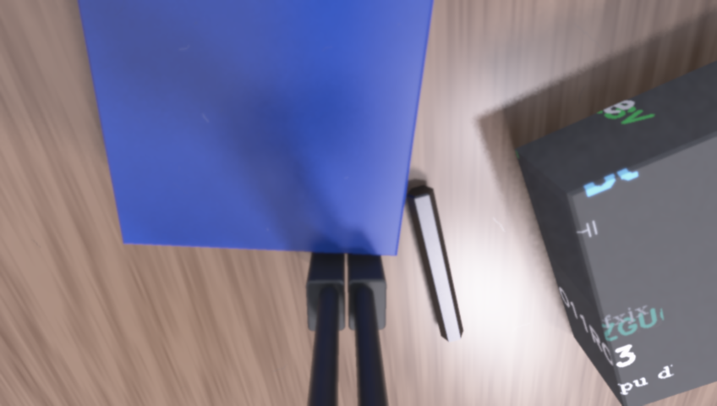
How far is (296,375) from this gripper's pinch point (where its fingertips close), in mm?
62

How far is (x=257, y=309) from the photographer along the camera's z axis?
15.0 cm

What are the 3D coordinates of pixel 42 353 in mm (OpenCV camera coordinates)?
(-117, 56, 155)

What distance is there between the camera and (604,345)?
0.405 feet

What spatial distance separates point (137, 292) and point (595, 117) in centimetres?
15.8

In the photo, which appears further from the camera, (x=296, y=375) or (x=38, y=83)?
(x=296, y=375)

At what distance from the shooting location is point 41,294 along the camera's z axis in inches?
5.65

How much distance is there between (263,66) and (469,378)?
14.4 cm

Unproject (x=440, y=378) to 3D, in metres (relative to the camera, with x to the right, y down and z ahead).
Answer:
(0.033, 0.071, 0.170)

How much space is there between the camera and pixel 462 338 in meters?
0.161

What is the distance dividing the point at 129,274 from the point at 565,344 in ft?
0.537

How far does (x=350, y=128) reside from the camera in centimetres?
10.1

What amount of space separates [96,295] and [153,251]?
0.029m

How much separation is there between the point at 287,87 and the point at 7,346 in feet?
0.486

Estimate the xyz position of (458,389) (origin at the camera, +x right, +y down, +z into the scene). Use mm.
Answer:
(42, 77, 173)

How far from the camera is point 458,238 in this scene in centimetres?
14.1

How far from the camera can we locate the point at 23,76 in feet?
0.369

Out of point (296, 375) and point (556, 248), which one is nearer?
point (556, 248)

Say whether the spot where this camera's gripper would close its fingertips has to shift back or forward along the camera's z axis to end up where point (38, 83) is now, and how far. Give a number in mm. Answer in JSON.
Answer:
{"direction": "back", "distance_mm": 22}

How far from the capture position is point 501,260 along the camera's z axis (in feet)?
0.479

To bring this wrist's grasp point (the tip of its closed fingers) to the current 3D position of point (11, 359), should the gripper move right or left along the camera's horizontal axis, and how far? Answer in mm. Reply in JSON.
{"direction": "left", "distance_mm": 125}

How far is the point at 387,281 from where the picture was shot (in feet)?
0.485

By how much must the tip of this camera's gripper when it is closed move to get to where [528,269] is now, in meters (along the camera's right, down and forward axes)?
(0.064, 0.005, 0.013)
